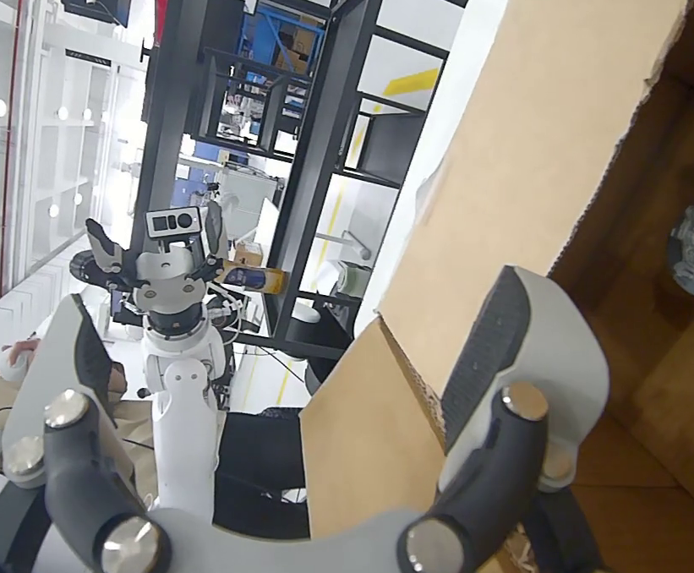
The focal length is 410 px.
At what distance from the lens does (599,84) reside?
173 millimetres

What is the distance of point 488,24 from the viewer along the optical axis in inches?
21.15

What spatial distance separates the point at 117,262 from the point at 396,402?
284 mm

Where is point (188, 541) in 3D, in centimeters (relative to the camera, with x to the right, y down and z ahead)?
(-2.4, 3.9, 6.1)

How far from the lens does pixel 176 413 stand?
19.28 inches

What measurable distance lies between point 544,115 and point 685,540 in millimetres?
224

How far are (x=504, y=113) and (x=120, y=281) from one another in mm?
358

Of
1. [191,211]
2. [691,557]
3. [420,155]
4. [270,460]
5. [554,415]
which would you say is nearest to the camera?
[554,415]

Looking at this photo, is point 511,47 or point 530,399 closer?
point 530,399

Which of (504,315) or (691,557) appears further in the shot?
(691,557)

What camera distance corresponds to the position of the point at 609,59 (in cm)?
16.8

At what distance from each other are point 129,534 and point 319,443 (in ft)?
0.947

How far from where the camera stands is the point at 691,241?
0.224 metres

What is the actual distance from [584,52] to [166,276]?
369 mm

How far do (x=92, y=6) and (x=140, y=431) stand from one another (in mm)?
4146

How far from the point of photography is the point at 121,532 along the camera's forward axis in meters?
0.058

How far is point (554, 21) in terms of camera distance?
197 millimetres

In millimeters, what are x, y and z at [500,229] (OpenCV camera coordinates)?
(79, -26, 221)

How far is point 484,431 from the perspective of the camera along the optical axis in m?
0.073

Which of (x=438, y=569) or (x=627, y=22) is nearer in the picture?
(x=438, y=569)

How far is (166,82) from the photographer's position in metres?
0.671

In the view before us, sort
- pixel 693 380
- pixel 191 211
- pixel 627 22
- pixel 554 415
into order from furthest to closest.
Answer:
pixel 191 211 → pixel 693 380 → pixel 627 22 → pixel 554 415

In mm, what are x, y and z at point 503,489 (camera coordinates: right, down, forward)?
(24, 32, 67)
